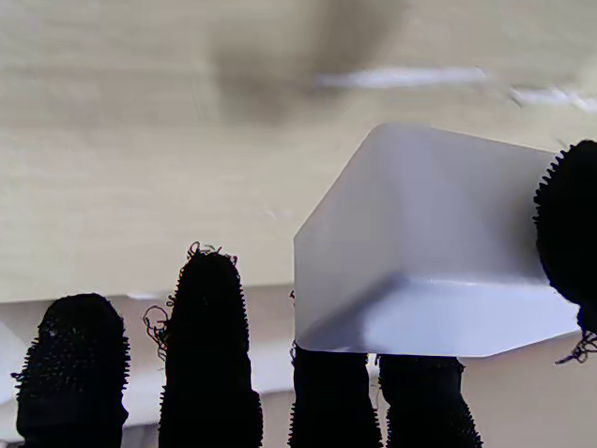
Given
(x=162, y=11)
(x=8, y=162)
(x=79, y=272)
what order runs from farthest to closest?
(x=79, y=272)
(x=8, y=162)
(x=162, y=11)

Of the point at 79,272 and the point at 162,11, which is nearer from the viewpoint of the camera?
the point at 162,11

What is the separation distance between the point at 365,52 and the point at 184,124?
76 mm

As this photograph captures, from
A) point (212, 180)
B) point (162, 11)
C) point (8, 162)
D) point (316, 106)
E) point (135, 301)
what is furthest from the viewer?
point (135, 301)

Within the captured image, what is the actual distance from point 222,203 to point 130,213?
0.052m

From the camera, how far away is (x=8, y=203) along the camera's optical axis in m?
0.263

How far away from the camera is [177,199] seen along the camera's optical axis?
27.2 centimetres

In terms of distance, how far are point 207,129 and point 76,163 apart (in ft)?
0.212

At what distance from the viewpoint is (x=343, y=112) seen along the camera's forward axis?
197mm

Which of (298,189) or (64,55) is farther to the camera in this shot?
(298,189)

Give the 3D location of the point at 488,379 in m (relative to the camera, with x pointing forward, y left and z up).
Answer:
(0.506, -0.195, -0.159)

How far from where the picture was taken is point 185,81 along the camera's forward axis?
0.174 meters

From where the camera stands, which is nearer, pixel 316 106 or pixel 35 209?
pixel 316 106

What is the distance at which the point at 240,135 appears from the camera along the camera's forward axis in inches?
8.29

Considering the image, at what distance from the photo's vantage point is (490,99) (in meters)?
0.194

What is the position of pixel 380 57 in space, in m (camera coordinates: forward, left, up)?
(0.166, -0.027, 0.053)

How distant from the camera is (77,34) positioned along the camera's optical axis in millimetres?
150

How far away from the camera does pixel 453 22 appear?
0.499 feet

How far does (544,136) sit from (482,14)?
0.099 metres

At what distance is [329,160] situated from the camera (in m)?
0.237

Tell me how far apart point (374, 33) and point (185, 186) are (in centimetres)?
13.3

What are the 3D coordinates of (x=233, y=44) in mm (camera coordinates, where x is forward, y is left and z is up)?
(157, 19, 53)

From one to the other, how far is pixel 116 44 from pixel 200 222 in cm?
16.5
